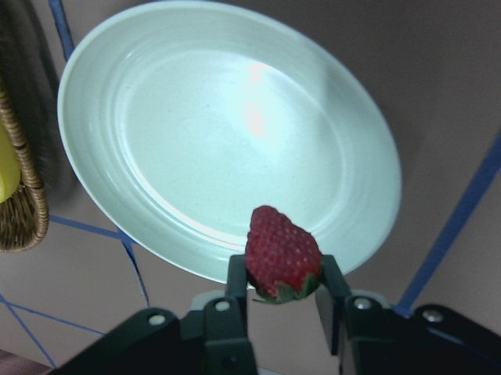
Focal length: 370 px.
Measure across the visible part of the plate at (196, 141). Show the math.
Actual span ~ 18.7 cm
Opposite edges: (66, 63), (392, 226)
Span in pixels = sqrt((392 - 66)**2 + (226 - 63)**2) = 364 px
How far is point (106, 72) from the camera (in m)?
0.195
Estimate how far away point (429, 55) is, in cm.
16.1
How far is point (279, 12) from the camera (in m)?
0.166
